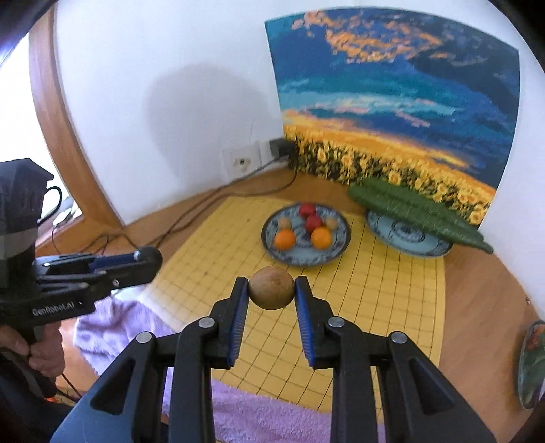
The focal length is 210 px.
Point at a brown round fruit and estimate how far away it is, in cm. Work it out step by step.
Position in the image: (271, 287)
Edges: (249, 289), (294, 286)
Size in the image = √((294 − 249)² + (289 − 286)²) = 45 px
Real size ≈ 2.5 cm
Depth = focal length × real size ÷ size in the image = 210 × 2.5 ÷ 45 = 11.7 cm
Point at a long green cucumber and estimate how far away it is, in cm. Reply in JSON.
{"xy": [417, 211], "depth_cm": 28.7}
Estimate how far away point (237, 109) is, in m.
0.42
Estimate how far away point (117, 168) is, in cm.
38.5
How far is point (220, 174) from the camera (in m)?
0.51
